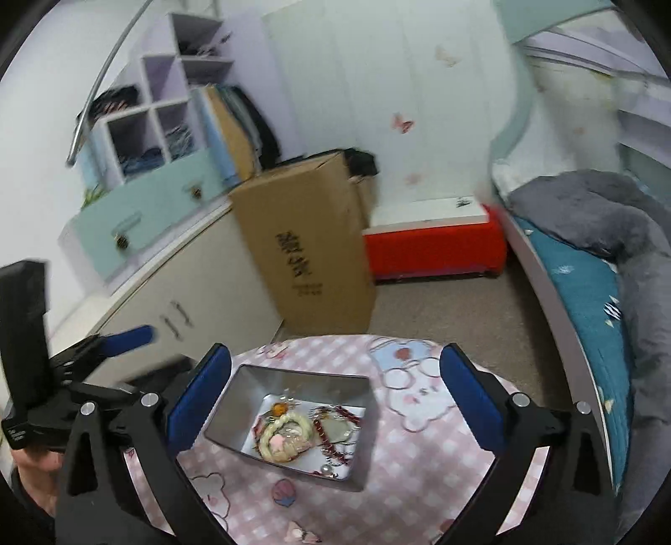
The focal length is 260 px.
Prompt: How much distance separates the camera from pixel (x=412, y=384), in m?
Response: I'd estimate 0.249 m.

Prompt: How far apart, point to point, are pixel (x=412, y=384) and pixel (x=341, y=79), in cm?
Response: Straight line: 153.6 cm.

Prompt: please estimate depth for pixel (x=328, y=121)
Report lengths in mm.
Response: I'd estimate 1347 mm.

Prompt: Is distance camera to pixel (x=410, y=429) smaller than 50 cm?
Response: Yes

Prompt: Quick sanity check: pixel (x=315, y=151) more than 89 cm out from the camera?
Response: Yes

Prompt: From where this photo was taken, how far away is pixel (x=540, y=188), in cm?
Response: Somewhere near 92.4 cm.

